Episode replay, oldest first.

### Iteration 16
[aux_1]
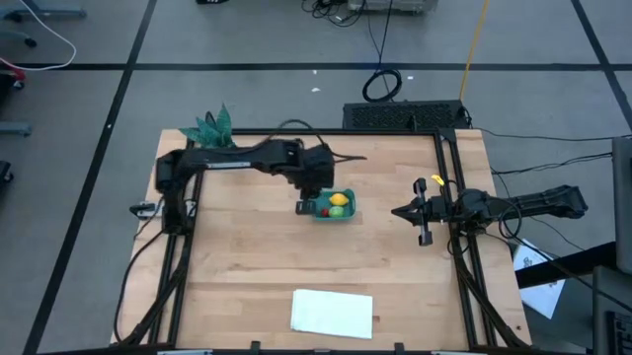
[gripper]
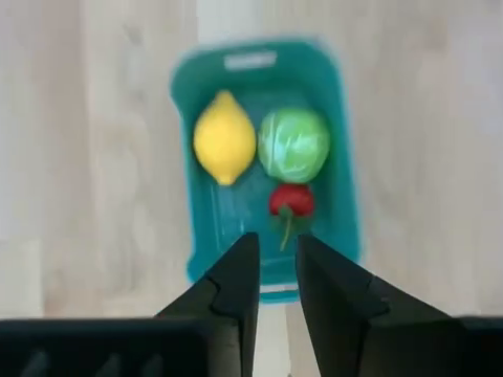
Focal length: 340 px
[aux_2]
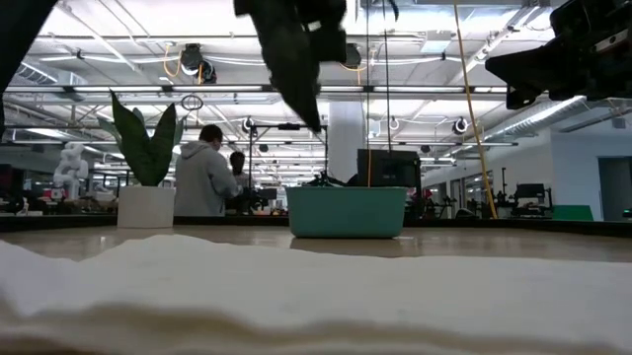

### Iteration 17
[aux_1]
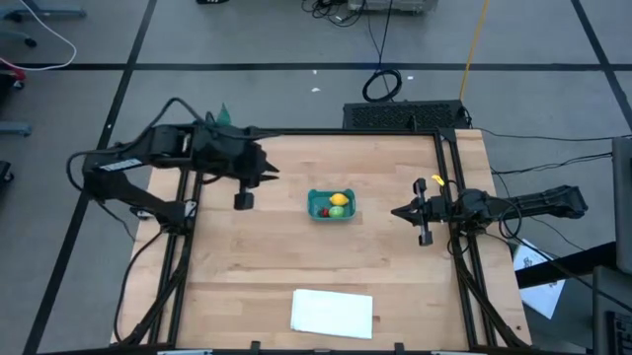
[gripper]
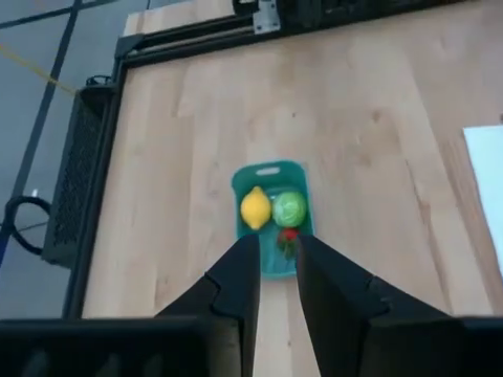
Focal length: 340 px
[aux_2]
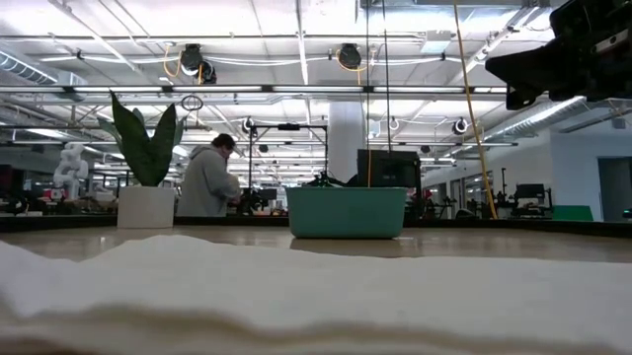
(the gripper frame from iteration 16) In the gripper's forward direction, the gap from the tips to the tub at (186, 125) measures 0.115 m.
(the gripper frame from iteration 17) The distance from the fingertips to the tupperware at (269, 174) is 0.373 m.
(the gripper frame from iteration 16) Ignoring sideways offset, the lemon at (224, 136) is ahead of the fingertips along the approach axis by 0.102 m.
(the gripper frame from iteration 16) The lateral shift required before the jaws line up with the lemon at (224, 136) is 0.025 m to the left.
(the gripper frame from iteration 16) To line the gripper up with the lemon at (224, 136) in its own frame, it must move 0.018 m up.
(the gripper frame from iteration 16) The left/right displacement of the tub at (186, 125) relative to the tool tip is 0.050 m to the left.
